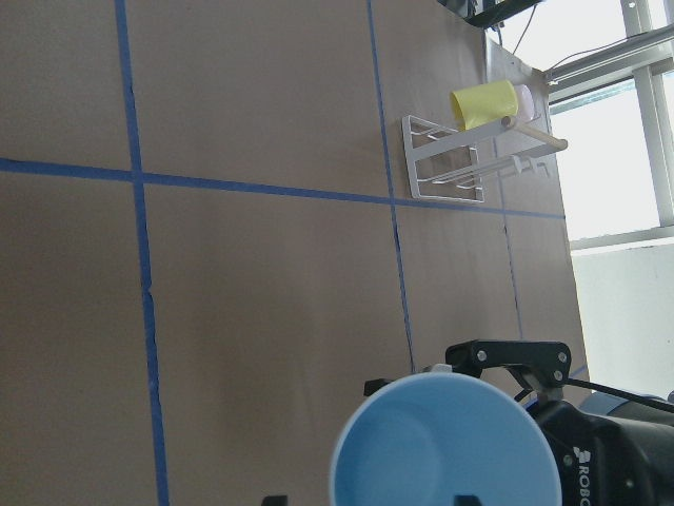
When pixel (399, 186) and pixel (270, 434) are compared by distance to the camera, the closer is pixel (270, 434).
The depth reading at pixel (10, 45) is 14.9 in.
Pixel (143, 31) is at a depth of 18.4 in.
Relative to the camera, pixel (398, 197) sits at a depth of 29.5 in.
